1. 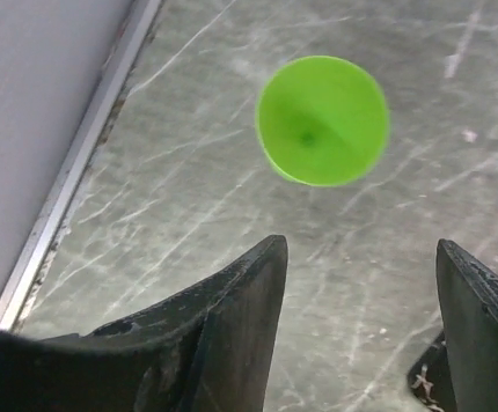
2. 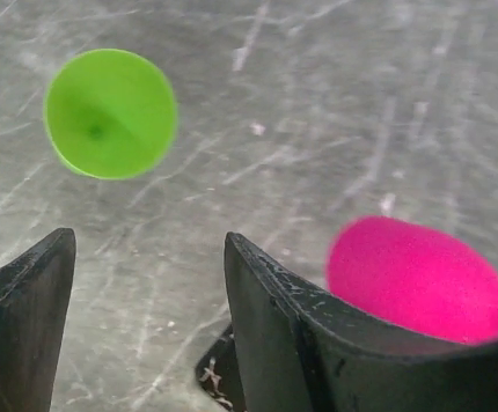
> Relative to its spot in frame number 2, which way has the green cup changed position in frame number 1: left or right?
Right.
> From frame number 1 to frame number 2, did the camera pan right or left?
Right.
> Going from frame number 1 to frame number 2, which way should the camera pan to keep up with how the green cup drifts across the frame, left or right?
Left.
